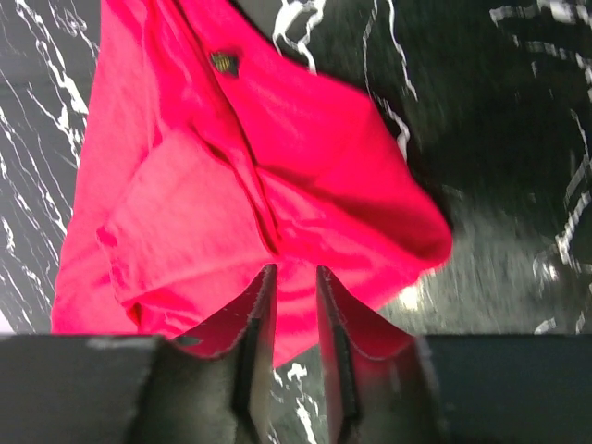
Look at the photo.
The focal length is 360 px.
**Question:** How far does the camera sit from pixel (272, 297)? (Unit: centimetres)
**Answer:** approximately 13.3 centimetres

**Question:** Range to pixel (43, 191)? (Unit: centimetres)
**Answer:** approximately 35.8 centimetres

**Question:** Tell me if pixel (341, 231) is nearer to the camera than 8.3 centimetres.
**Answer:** no

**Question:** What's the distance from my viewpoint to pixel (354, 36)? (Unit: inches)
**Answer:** approximately 5.9 inches

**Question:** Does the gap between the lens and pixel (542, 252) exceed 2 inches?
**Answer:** yes

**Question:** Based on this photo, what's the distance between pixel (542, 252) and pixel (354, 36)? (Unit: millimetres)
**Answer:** approximately 118 millimetres

